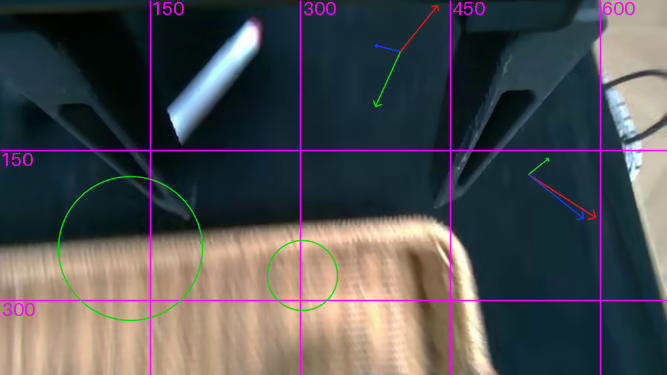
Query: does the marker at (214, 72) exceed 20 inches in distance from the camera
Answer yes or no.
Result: No.
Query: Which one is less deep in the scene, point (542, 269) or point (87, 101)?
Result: Point (87, 101).
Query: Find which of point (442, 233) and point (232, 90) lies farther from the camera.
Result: Point (232, 90).
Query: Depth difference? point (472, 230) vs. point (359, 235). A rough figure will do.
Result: About 3 inches.
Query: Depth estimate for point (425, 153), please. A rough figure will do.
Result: About 11 inches.
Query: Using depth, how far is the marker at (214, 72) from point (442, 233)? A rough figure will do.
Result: About 9 inches.
